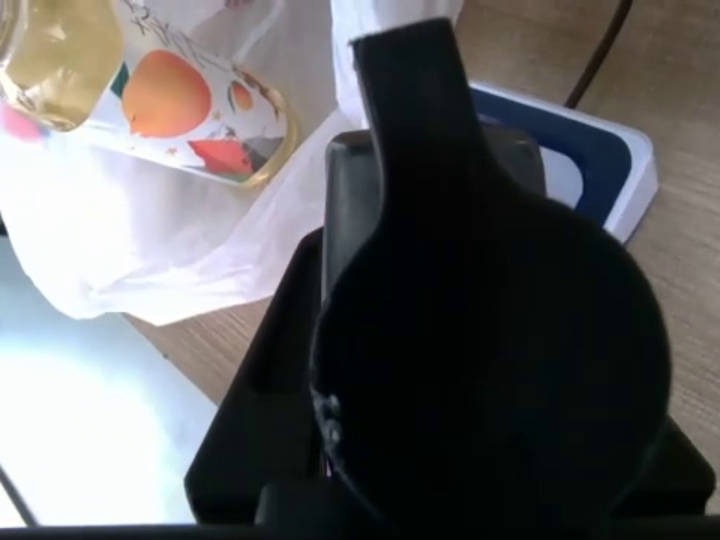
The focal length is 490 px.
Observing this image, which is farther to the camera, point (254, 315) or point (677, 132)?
point (254, 315)

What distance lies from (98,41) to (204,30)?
0.138m

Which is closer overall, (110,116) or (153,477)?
(110,116)

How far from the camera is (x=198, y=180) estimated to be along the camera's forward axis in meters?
0.323

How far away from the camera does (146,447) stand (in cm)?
136.0

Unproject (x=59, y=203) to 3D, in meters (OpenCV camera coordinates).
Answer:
(-0.178, -0.040, 0.290)

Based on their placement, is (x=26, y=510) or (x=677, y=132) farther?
(x=26, y=510)

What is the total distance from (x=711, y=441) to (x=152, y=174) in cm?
33.6

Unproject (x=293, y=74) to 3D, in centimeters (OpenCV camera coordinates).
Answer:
(-4.0, -11.9, 29.7)

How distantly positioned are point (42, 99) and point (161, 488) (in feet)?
4.463

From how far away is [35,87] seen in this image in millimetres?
190

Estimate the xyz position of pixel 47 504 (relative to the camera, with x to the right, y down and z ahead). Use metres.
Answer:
(-0.987, 0.742, 1.546)

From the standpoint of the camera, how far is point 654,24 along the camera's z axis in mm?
204

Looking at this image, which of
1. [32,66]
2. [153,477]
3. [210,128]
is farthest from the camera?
[153,477]

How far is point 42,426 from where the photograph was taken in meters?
1.606

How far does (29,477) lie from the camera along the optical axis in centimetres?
160.7

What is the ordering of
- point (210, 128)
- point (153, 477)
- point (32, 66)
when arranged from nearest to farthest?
point (32, 66) → point (210, 128) → point (153, 477)

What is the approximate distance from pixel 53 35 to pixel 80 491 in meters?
1.659

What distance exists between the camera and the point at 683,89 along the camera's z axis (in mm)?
195

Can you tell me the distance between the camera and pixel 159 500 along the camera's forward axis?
1307 mm

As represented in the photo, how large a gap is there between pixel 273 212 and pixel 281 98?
0.087 meters

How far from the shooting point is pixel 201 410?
1.282m

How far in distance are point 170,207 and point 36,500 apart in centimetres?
173.5
